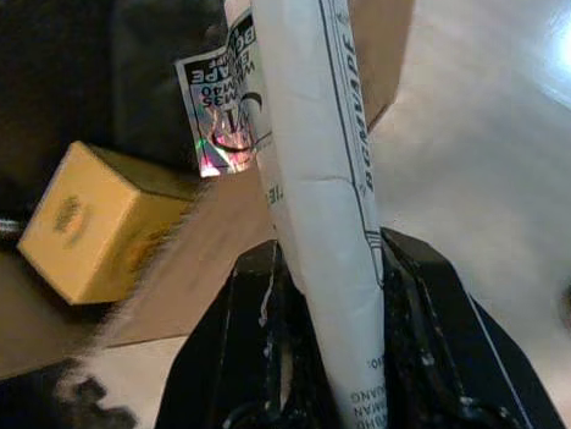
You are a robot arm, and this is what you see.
| point-to-point distance the spot at <300, 114>–the white tube at <306, 141> | 0.4 centimeters |
| the spot at <506, 58> or the white tube at <306, 141> farther away | the spot at <506, 58> |
| the spot at <281, 198> to the spot at <482, 268> straight line | 64.4 centimeters |
| depth reading for the spot at <106, 168> | 37.6 centimeters |
| farther from camera (the spot at <536, 135> vs the spot at <300, 114>) | the spot at <536, 135> |
| the spot at <482, 268> distance to camera | 65.6 centimeters |
| lens-to-spot at <281, 198> distance | 6.9 centimeters |
| distance camera to the spot at <442, 16> | 72.8 centimeters |
